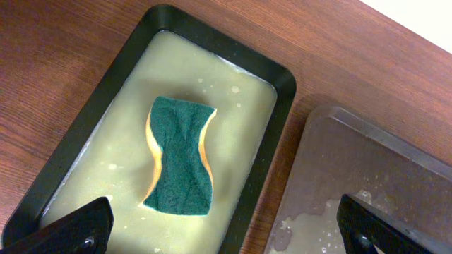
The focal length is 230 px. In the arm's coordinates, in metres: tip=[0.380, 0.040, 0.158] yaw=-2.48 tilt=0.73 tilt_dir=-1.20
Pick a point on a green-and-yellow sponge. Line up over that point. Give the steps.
Green-and-yellow sponge: pixel (180, 155)
Spot straight below the gripper: (191, 194)
Error right in the image ≈ -0.013 m
Error up in the image ≈ 0.037 m
Image right, in the arm's axes = (cos(yaw), sin(yaw)) = (cos(-2.48), sin(-2.48)) = (-0.789, -0.614)
Image up, in the arm's axes = (-sin(yaw), cos(yaw)) = (0.614, -0.789)
Move = error right * image right + error up * image up = -0.013 * (-0.789, -0.614) + 0.037 * (0.614, -0.789) = (0.033, -0.021) m
New position = tip + move = (0.380, 0.040) + (0.033, -0.021) = (0.413, 0.019) m
Length of the move = sqrt(0.033^2 + (-0.021)^2) = 0.039 m
Lined up to begin with (within 0.02 m)? 0.039 >= 0.02, so no
